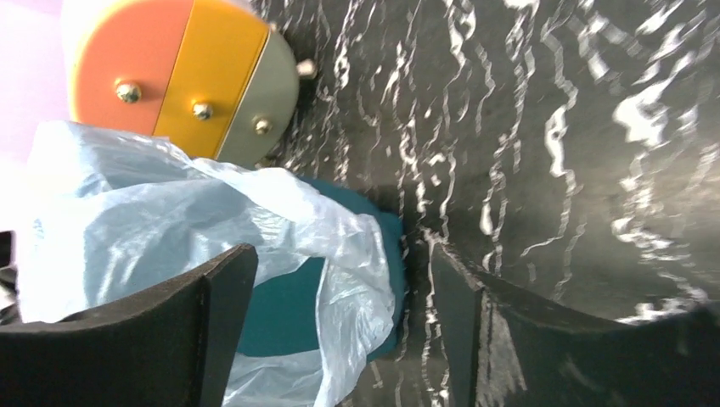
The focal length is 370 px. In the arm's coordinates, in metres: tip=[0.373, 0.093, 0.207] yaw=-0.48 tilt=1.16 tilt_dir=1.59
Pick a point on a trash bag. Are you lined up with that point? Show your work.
Trash bag: pixel (143, 209)
Where the gripper would land if lowered vertically: (346, 250)
Gap right in the image: about -0.079 m
Gap up in the image: about 0.019 m
Image right, in the arm's axes = (cos(yaw), sin(yaw)) = (cos(-0.48), sin(-0.48)) = (0.887, -0.462)
Image up, in the arm's axes = (-sin(yaw), cos(yaw)) = (0.462, 0.887)
Move = gap right * image right + gap up * image up = -0.079 * (0.887, -0.462) + 0.019 * (0.462, 0.887) = (-0.061, 0.053) m
New position = tip + move = (0.373, 0.093) + (-0.061, 0.053) = (0.312, 0.146) m
Distance to move = sqrt((-0.061)^2 + 0.053^2) = 0.081 m
Lined up (within 0.02 m)? 0.081 >= 0.02, so no
